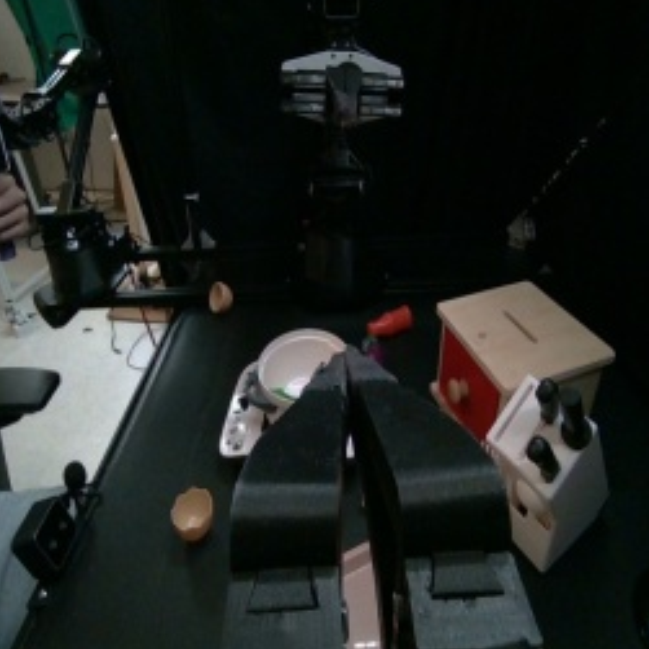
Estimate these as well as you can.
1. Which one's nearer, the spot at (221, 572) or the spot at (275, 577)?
The spot at (275, 577).
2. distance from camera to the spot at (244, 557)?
Roughly 2.8 inches.
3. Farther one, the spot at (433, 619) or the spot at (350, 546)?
The spot at (350, 546).
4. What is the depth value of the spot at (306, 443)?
Roughly 3.4 inches.
